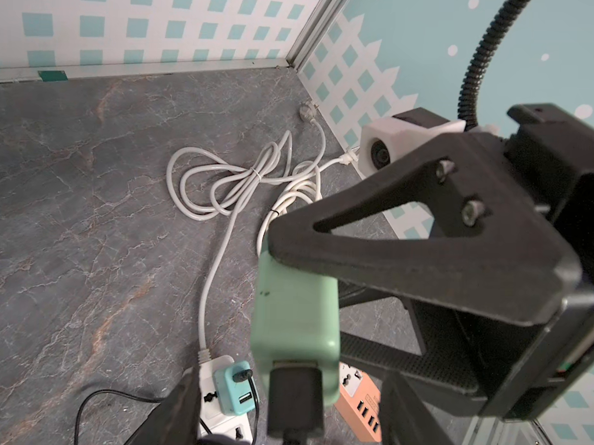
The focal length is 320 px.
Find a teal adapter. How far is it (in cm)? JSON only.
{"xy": [232, 378], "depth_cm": 30.6}
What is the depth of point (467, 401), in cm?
11.6
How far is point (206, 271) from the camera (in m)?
0.41
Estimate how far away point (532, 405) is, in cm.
11.3
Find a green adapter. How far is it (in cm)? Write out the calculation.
Location: (296, 302)
Opposite edges: (251, 323), (338, 325)
Apparent span = sqrt((338 - 251)^2 + (325 - 323)^2) = 87 px
True span ≈ 2.6 cm
Distance = focal length * true span / apparent span = 320 * 2.6 / 87 = 9.6 cm
